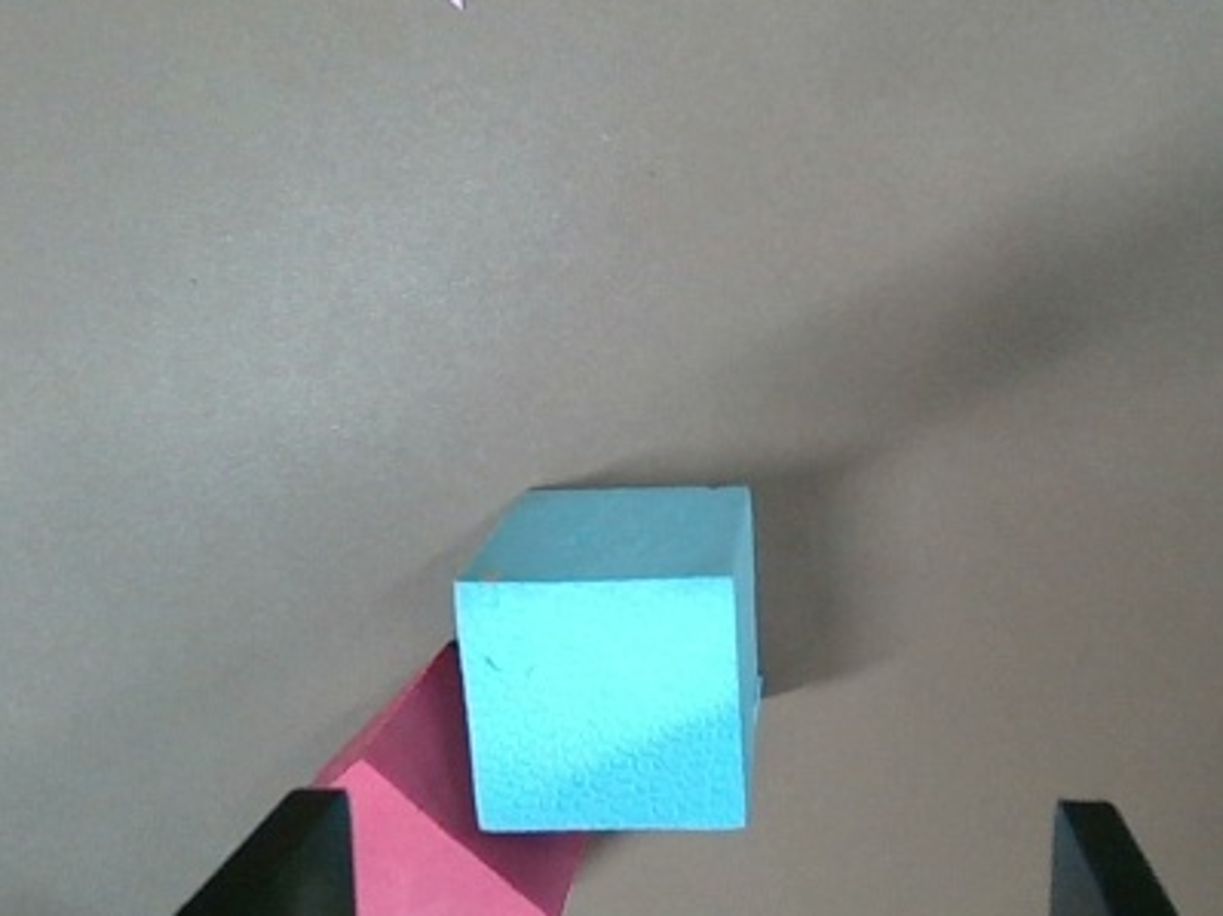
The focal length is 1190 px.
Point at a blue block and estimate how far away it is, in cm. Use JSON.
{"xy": [602, 598], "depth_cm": 24.6}
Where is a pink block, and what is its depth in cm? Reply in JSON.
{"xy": [458, 902], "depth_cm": 26.8}
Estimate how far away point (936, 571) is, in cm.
30.6
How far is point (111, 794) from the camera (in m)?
0.334
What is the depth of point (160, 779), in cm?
33.2
